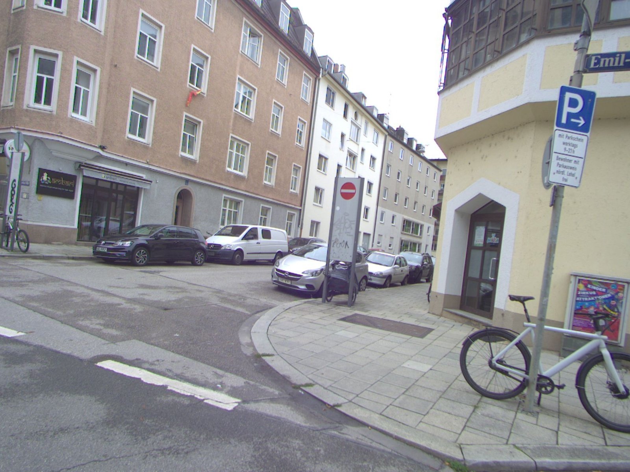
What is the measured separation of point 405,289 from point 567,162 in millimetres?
11444

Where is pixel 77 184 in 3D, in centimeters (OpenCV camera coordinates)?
(-943, -197, 1519)

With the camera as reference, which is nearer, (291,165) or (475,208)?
(475,208)

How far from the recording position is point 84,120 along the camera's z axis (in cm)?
1477

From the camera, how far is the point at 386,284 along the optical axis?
15.6m

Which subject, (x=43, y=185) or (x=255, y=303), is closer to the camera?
(x=255, y=303)

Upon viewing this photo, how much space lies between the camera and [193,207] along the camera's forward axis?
2069 centimetres

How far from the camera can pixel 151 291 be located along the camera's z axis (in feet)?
27.1

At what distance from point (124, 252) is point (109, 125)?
7.03m

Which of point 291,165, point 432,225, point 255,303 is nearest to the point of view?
point 255,303

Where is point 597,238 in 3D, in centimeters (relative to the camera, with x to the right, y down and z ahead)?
(462, 4, 651)

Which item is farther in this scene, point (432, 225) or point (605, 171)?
point (432, 225)

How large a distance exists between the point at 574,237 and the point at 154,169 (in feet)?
55.4

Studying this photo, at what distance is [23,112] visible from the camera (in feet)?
44.9

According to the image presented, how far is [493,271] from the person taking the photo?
8103 mm

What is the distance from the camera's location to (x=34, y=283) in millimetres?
7554

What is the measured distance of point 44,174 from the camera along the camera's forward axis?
46.2 feet

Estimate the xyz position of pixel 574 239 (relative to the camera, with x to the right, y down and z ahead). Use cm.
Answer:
(432, 6, 660)

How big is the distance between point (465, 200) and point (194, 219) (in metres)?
15.7

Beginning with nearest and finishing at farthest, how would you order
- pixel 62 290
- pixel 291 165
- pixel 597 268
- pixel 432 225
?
pixel 597 268
pixel 62 290
pixel 291 165
pixel 432 225

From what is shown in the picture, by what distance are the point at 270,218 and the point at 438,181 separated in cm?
4237

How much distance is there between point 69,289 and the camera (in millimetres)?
7359

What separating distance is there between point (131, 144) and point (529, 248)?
638 inches
